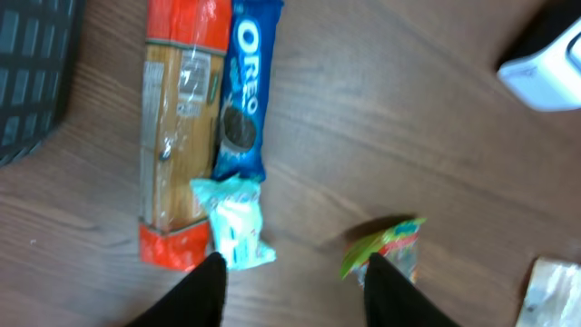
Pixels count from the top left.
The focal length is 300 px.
Prompt: Which side of the white barcode scanner, right or left from the camera's view, is farther from the orange cracker pack at (x=188, y=24) for a hand to reach in?
Response: right

Prompt: After turning the image 90 degrees counterclockwise, is the white barcode scanner above or below the teal packet at (x=229, y=198)?
Response: above

Prompt: Reading the photo row by row from the bottom, which of the teal packet at (x=229, y=198) or the white barcode scanner would you reach first?
Response: the teal packet

Prompt: If this image were rotated 180 degrees, which side of the teal packet at (x=229, y=198) would the gripper be on, left or right?
Response: left

